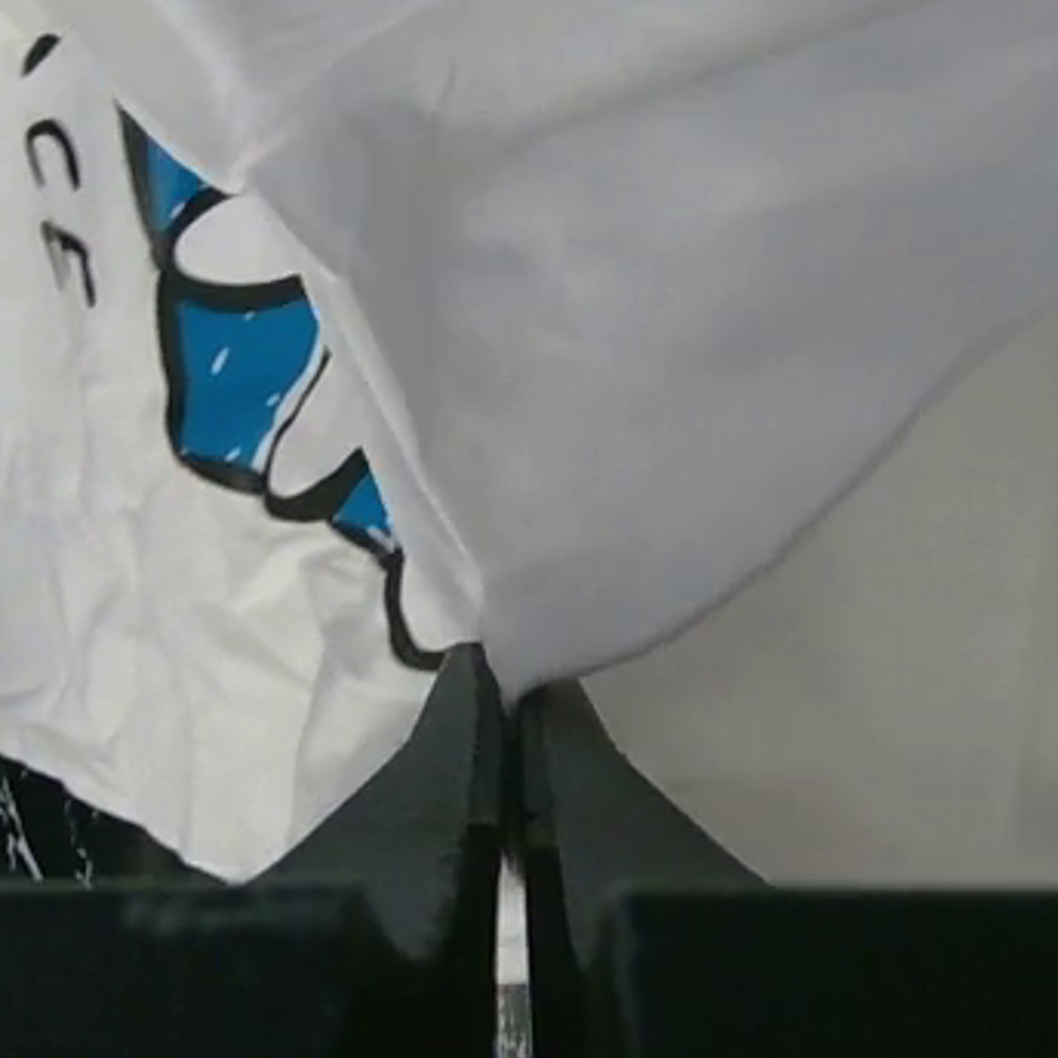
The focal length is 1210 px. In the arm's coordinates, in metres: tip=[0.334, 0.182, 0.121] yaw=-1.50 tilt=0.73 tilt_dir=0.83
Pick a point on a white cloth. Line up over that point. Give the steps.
White cloth: at (672, 112)
Going straight down, the gripper lands at: (785, 464)
Error right in the picture ≈ -0.030 m
Error up in the picture ≈ 0.061 m
Picture right, in the arm's axes = (cos(yaw), sin(yaw)) = (cos(-1.50), sin(-1.50)) = (0.071, -0.997)
Picture up, in the arm's axes = (-sin(yaw), cos(yaw)) = (0.997, 0.071)
Move = error right × picture right + error up × picture up = -0.030 × (0.071, -0.997) + 0.061 × (0.997, 0.071) = (0.059, 0.034) m
New position = tip + move = (0.334, 0.182) + (0.059, 0.034) = (0.393, 0.216) m
Distance to move = √(0.059² + 0.034²) = 0.068 m
Lined up already (within 0.02 m)? 0.068 ≥ 0.02, so no
